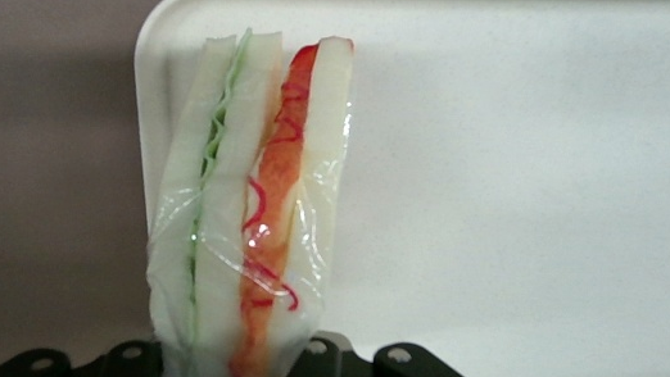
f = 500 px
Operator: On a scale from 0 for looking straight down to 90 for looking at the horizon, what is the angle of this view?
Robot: 20 deg.
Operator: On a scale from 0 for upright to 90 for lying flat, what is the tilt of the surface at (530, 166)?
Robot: 90 deg.
